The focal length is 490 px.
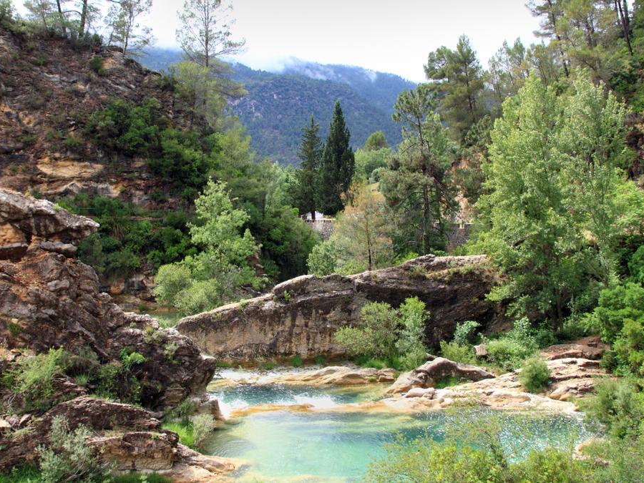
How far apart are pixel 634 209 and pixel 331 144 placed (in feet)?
133

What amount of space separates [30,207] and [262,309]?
14544 millimetres

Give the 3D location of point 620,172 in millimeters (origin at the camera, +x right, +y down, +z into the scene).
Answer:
(15908, -3669, 25815)

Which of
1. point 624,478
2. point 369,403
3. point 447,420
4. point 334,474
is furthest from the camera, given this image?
point 369,403

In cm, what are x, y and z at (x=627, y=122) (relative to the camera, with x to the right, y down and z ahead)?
(2029, -788, 3207)

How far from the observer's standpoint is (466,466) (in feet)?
24.9

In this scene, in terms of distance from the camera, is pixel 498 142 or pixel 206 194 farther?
pixel 206 194

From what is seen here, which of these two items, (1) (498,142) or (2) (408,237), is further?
(2) (408,237)

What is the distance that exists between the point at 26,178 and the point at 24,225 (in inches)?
1135

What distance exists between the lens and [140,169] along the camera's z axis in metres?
41.7

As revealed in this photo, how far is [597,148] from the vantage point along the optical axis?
2187cm

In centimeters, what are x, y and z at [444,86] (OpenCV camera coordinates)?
(1202, -1522, 4749)

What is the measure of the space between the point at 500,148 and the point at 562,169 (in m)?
5.18

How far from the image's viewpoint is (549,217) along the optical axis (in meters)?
22.0

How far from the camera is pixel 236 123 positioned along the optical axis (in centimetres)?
4839

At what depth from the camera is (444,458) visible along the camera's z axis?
7532mm

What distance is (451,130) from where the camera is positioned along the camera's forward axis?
48.4 m

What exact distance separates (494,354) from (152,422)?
15.5 meters

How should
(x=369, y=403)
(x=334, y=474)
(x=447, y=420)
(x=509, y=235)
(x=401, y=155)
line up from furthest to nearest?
1. (x=401, y=155)
2. (x=509, y=235)
3. (x=369, y=403)
4. (x=447, y=420)
5. (x=334, y=474)

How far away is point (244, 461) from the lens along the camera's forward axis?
505 inches

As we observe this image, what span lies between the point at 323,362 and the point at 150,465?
49.6ft

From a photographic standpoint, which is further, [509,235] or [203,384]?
[509,235]

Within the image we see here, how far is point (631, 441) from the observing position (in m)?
9.48
